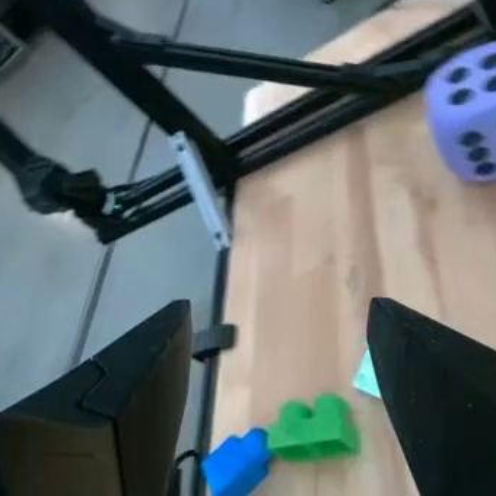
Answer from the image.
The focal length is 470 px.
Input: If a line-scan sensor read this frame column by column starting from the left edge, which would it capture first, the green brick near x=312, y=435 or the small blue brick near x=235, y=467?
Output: The small blue brick.
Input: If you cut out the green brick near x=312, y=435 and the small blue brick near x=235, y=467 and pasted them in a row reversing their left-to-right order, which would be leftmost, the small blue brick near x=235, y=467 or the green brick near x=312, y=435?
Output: The green brick.
